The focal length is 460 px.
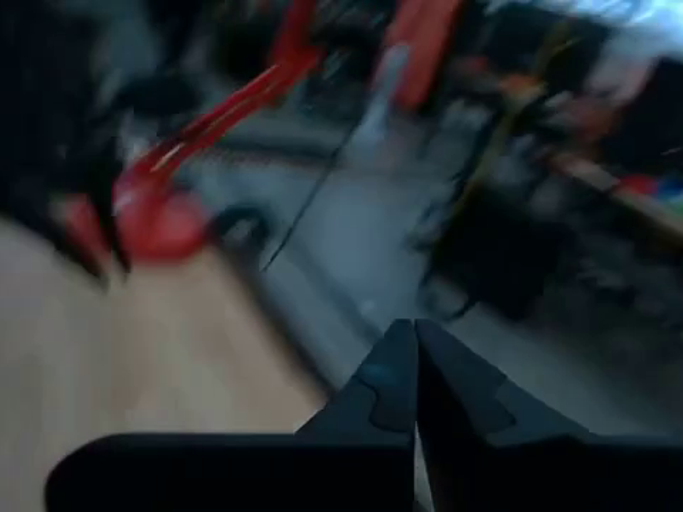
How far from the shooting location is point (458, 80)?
3945mm

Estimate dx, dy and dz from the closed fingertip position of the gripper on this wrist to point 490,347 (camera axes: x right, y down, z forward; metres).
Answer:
(0.666, 0.402, 1.977)

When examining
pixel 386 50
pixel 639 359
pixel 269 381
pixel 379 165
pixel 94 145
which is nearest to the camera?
pixel 94 145

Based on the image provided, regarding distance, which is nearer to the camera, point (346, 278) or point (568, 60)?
point (346, 278)

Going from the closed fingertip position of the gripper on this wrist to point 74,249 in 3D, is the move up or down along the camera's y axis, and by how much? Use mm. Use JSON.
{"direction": "up", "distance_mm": 23}

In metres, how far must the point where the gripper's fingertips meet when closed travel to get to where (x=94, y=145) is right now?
0.22

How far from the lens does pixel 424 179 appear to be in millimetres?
3836

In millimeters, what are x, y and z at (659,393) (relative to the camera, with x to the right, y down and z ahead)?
(1560, 674, 2166)

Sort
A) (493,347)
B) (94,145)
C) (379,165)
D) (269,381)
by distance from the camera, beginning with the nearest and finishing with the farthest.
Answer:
(94,145)
(269,381)
(493,347)
(379,165)

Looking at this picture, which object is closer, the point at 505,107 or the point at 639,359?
the point at 639,359

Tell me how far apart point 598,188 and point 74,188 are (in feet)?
7.99

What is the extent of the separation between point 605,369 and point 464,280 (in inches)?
32.87

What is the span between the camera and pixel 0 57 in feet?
0.72

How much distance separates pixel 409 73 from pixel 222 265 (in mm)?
4112

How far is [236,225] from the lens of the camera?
0.61 m

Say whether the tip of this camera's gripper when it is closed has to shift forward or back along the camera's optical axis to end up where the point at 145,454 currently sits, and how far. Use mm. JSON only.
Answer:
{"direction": "back", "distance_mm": 73}

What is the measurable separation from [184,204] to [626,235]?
2.30 meters

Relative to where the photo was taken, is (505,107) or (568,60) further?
(505,107)

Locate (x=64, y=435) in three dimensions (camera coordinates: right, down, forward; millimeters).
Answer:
(-192, 125, 329)

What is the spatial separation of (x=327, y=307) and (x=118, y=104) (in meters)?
1.69

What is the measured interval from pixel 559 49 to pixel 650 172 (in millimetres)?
818

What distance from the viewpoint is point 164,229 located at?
541 mm

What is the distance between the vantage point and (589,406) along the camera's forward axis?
1.97 meters

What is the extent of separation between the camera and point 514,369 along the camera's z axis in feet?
6.59

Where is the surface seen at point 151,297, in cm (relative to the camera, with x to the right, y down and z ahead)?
(-19.0, 4.2, 47.5)

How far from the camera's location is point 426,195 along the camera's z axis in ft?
11.56

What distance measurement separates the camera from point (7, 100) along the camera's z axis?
0.737ft
